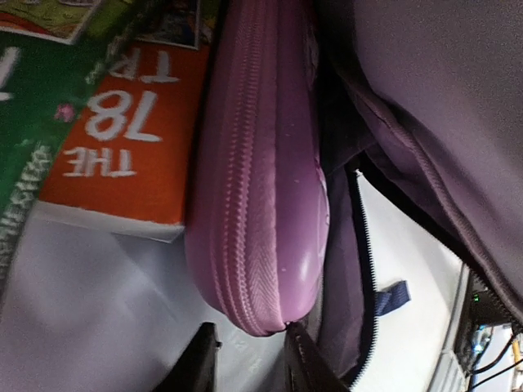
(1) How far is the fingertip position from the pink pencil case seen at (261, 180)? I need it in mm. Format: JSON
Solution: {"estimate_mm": 59}
